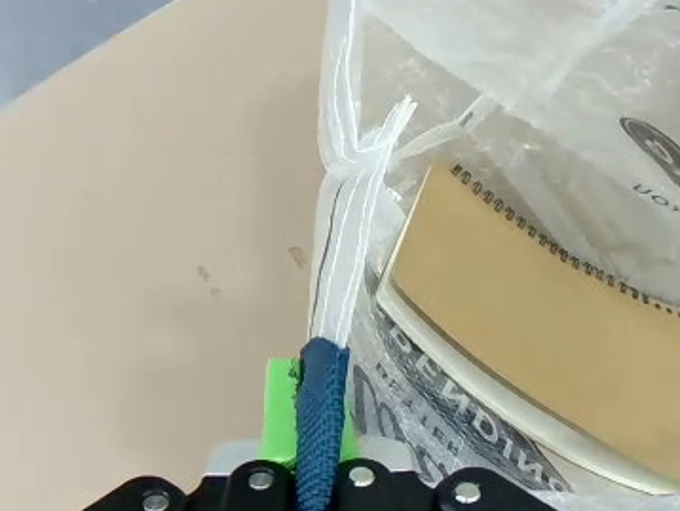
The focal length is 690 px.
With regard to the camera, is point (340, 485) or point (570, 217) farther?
point (570, 217)

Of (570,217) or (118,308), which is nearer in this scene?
(570,217)

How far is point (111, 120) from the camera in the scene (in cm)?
41.6

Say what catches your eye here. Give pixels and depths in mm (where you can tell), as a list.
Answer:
- brown spiral notebook (561, 339)
- navy strap (323, 397): 123 mm

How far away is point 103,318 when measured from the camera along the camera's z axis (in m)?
0.41

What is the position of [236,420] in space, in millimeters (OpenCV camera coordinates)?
(-61, 99, 400)

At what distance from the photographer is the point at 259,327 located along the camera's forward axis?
1.322 feet

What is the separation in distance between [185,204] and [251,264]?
2.17 inches

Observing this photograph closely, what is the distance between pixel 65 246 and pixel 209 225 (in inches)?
3.77

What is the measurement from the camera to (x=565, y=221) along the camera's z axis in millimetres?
336

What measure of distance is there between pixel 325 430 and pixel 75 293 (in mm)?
334

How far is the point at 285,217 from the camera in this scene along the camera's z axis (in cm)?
40.6

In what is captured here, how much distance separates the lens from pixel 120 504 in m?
0.10

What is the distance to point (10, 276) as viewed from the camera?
16.27 inches

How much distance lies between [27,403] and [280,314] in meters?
0.18

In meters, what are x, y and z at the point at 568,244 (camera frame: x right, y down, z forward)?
(0.117, -0.005, 0.340)

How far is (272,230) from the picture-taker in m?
0.41

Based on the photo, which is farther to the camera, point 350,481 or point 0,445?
point 0,445
